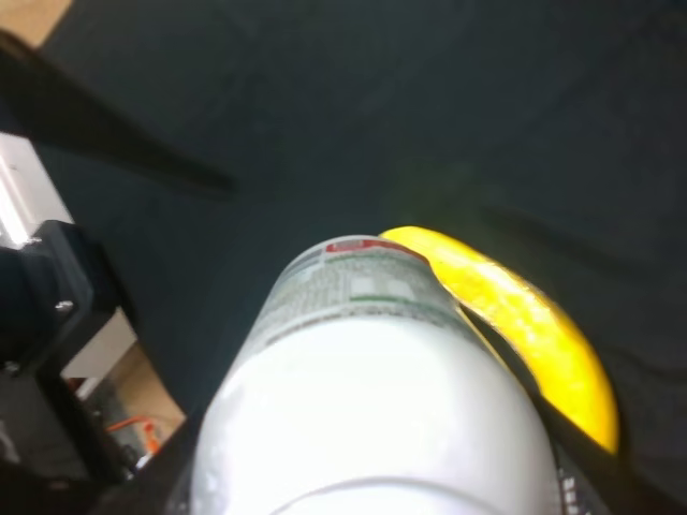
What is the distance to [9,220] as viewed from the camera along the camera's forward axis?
0.627 m

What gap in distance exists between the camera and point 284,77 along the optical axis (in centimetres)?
49.3

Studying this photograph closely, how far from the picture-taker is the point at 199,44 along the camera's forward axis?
54.2 cm

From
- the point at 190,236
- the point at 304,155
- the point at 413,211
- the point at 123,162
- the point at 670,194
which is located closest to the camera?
the point at 670,194

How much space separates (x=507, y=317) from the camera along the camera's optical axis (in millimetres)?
362

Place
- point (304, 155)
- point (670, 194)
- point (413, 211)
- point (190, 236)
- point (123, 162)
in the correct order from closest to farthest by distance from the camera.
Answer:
point (670, 194) < point (413, 211) < point (304, 155) < point (190, 236) < point (123, 162)

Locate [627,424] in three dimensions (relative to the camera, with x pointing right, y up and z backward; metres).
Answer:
(0.148, -0.088, -0.348)

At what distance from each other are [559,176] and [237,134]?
248 mm

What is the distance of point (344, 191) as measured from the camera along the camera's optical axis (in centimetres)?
45.4

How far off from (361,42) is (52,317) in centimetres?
31.6

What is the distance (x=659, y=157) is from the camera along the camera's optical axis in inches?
14.18

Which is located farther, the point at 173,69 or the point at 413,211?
the point at 173,69

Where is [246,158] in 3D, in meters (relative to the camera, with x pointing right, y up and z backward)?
(-0.076, 0.077, -0.501)

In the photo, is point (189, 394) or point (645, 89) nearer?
point (645, 89)

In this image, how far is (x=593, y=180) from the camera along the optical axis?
375 mm

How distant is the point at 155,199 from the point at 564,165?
0.326m

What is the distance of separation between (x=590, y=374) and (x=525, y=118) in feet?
0.515

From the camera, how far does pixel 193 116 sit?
0.534 meters

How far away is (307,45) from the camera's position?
486mm

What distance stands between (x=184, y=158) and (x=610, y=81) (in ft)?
1.059

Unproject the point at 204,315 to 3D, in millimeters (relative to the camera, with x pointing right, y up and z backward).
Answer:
(-108, -44, -500)

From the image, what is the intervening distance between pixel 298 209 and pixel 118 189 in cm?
18.9

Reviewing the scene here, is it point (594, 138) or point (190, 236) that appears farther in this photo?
point (190, 236)
